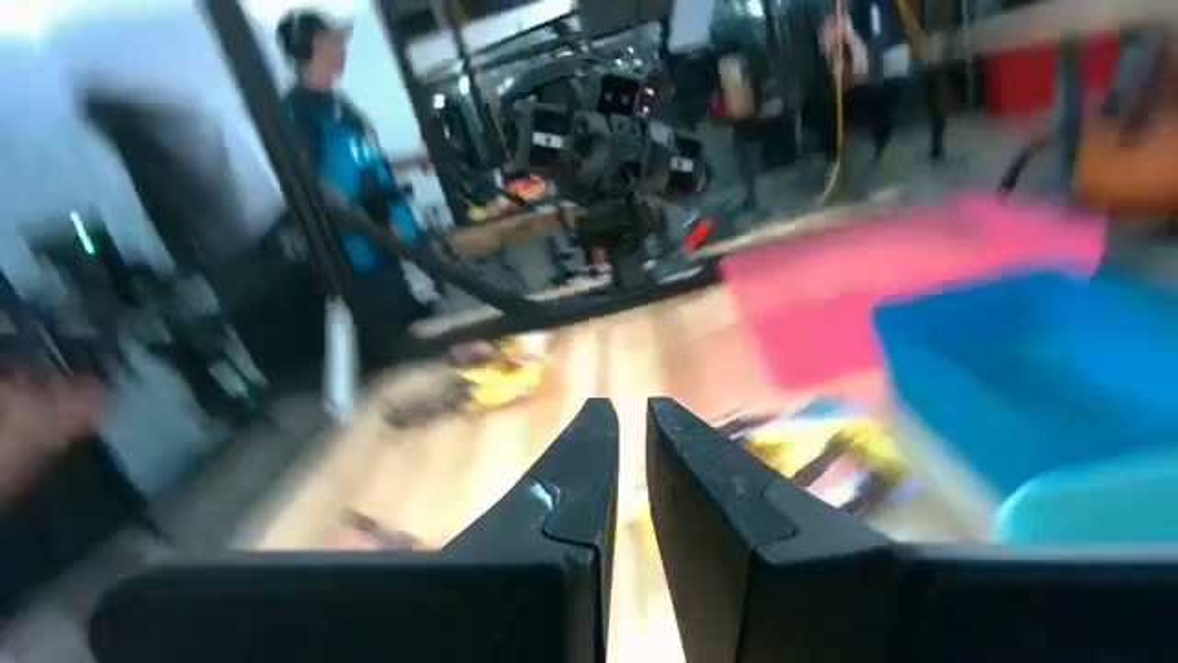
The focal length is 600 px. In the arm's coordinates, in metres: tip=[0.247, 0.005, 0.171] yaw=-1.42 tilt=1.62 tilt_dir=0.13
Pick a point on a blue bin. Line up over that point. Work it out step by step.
Blue bin: at (1033, 356)
Where the gripper would land: below the image
Error right in the image ≈ 0.249 m
Error up in the image ≈ 0.284 m
Image right, in the arm's axes = (cos(yaw), sin(yaw)) = (cos(-1.42), sin(-1.42)) = (0.150, -0.989)
Image up, in the arm's axes = (-sin(yaw), cos(yaw)) = (0.989, 0.150)
Move = error right × image right + error up × image up = 0.249 × (0.150, -0.989) + 0.284 × (0.989, 0.150) = (0.318, -0.204) m
New position = tip + move = (0.247, 0.005) + (0.318, -0.204) = (0.565, -0.199) m
Length of the move = √(0.318² + (-0.204)²) = 0.378 m
Already lined up (within 0.02 m)? 0.378 ≥ 0.02, so no
